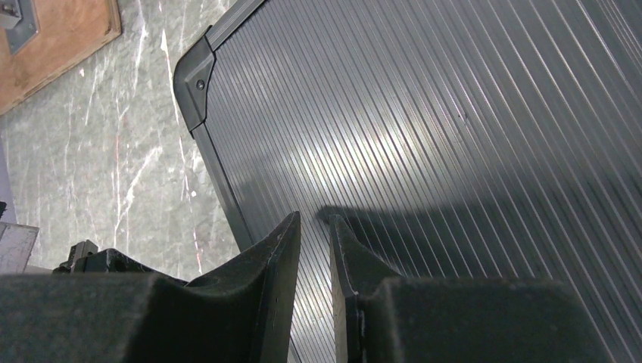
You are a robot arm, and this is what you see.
(1) Point (124,245) closer than 70 cm to the lens? True or false?
Solution: true
(2) What's the camera depth reading for point (381,203)? No need to be exact.
Solution: 14 cm
(3) I want to know how far point (510,147) is from point (124,245). No need to be exact.
Solution: 47 cm
(4) Between point (568,279) and point (9,181), which is further from where the shot was taken?
Solution: point (9,181)
(5) Is point (7,168) farther from the camera than point (268,252), or is it the other way around?
Solution: point (7,168)
(6) How long would a straight line from point (7,168) to point (9,181) be? No need to be exact.
Solution: 7 cm
(7) At what distance from the camera does point (510,147) appear? No need to be exact.
Solution: 12 cm
